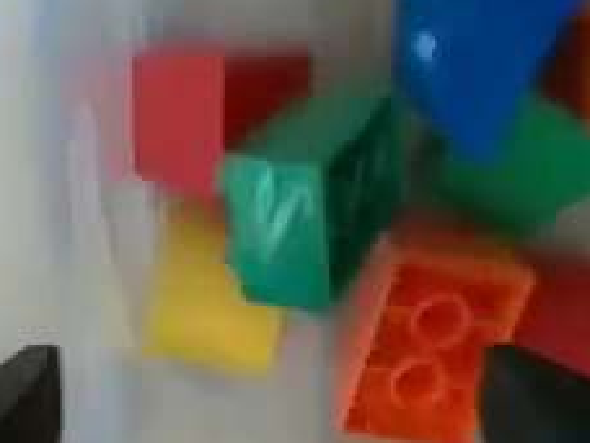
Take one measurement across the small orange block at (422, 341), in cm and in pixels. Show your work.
True size ≈ 5.2 cm
Edges: (387, 436), (464, 232)
Size in pixels = sqrt((464 - 387)^2 + (436 - 232)^2) = 218 px
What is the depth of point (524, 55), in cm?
15.1
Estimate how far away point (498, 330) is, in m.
0.184
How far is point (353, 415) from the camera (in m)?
0.196
